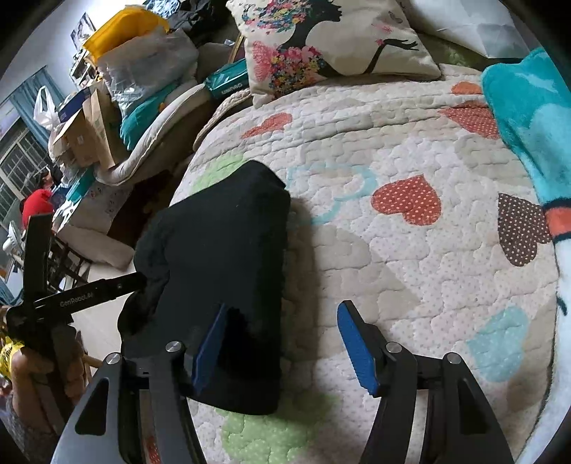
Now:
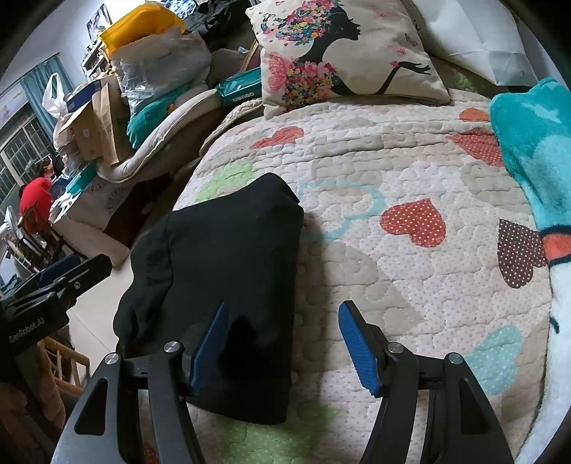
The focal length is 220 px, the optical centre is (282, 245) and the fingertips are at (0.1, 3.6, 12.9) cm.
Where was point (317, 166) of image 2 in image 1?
[306, 150]
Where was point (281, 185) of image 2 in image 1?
[264, 172]
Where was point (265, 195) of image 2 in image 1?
[249, 183]
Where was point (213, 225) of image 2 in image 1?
[200, 217]
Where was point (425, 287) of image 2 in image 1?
[421, 268]
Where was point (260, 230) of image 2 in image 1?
[247, 219]
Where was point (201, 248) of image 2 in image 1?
[189, 241]
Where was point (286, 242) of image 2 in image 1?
[273, 229]
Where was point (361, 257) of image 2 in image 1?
[353, 239]
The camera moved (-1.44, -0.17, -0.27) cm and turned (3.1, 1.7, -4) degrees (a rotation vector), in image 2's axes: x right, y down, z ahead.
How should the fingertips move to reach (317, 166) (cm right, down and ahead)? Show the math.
In image 1: (306, 150)
Lens distortion: small
Without the rotation = (306, 150) rotated by (-3.1, -1.7, 4) degrees = (305, 166)
Shift in x = 305 − 317 = -12 px
Pixels from centre = 305 − 282 = 23 px
Depth = (focal length × move right − pixels from centre × move ahead) ÷ shift = (220 × (-1.44) − 23 × (-0.27)) ÷ (-12) = (-316.8 − (-6.21)) ÷ (-12) = -310.59 ÷ (-12) = 25.9 cm
Right of the camera ≈ 4.4 cm
Down from the camera ≈ -9.8 cm
Offset = (right, down, depth) − fingertips = (4.4, -9.8, 25.9) − (0.1, 3.6, 12.9) = (4.3, -13.4, 13.0) cm
Would closing now pinch that exact spot? no
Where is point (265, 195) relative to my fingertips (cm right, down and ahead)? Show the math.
In image 1: (249, 183)
Lens distortion: small
Without the rotation = (249, 183) rotated by (-3.1, -1.7, 4) degrees = (247, 193)
Shift in x = 247 − 265 = -18 px
Pixels from centre = 247 − 282 = -35 px
Depth = (focal length × move right − pixels from centre × move ahead) ÷ shift = (220 × (-1.44) − (-35) × (-0.27)) ÷ (-18) = (-316.8 − 9.45) ÷ (-18) = -326.25 ÷ (-18) = 18.1 cm
Right of the camera = (x − centre x) × depth ÷ focal length = (265 − 282) × 18.1 ÷ 220 = -1.4 cm
Down from the camera = (y − centre y) × depth ÷ focal length = (195 − 245) × 18.1 ÷ 220 = -4.1 cm
Offset = (right, down, depth) − fingertips = (-1.4, -4.1, 18.1) − (0.1, 3.6, 12.9) = (-1.5, -7.7, 5.2) cm
Would closing now pinch that exact spot? no
